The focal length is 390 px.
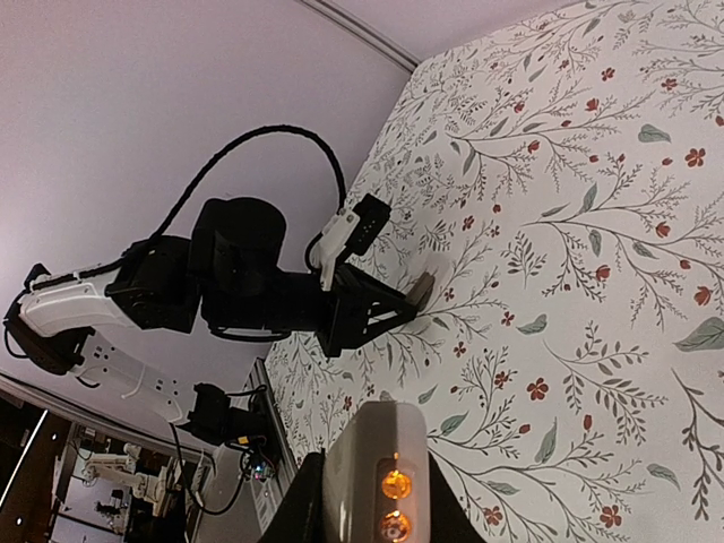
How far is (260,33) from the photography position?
2.147 ft

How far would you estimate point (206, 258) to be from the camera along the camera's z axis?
28.5cm

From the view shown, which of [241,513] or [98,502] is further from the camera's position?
[98,502]

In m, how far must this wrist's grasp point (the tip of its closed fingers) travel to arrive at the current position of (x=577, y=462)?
0.18

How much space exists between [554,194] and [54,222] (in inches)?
32.40

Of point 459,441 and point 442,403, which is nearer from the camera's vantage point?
point 459,441

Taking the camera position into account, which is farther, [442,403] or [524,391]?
[442,403]

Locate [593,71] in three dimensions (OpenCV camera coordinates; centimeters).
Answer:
(22.6, -19.5, 29.9)

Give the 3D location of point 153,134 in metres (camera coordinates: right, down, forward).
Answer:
(-0.400, -0.259, 0.628)

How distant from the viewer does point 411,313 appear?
0.40m

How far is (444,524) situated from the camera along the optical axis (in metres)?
0.06

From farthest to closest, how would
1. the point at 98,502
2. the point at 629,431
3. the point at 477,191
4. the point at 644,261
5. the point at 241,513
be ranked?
1. the point at 98,502
2. the point at 241,513
3. the point at 477,191
4. the point at 644,261
5. the point at 629,431

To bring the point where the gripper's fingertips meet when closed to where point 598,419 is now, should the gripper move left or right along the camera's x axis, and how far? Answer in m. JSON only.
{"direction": "right", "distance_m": 0.144}

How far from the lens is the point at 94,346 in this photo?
1.392 ft

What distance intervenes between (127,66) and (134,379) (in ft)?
1.87

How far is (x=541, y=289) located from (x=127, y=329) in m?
0.75

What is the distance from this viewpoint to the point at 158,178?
653 millimetres

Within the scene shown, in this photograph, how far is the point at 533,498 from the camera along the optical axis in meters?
0.21

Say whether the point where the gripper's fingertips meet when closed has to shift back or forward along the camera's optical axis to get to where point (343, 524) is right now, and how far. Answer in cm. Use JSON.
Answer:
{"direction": "back", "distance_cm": 3.5}

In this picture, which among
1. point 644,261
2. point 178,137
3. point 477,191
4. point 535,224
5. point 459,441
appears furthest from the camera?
point 178,137

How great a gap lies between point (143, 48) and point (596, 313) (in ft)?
2.68

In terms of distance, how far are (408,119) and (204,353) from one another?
62.0 centimetres

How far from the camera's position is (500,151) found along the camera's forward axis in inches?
15.28

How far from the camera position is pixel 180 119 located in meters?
0.64

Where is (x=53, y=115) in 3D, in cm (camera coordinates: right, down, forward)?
(-59.8, -29.8, 53.6)

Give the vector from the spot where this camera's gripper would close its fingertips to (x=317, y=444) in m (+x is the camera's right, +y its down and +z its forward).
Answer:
(-0.061, 0.171, 0.369)

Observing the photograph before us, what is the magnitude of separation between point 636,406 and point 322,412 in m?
0.39
